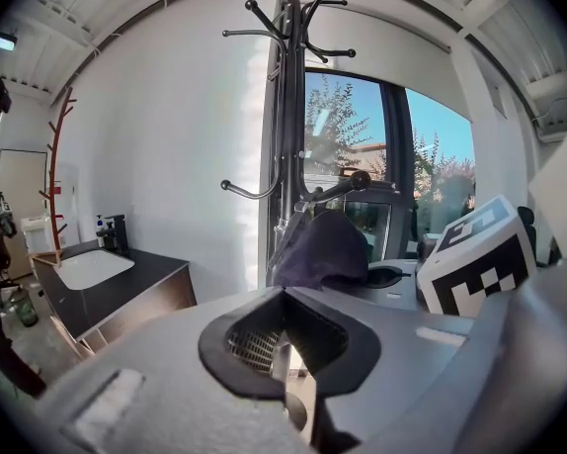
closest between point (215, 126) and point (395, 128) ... point (215, 126)
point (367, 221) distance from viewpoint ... 91 centimetres
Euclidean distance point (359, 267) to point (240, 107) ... 59 centimetres
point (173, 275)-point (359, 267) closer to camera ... point (359, 267)
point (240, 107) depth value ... 42 centimetres
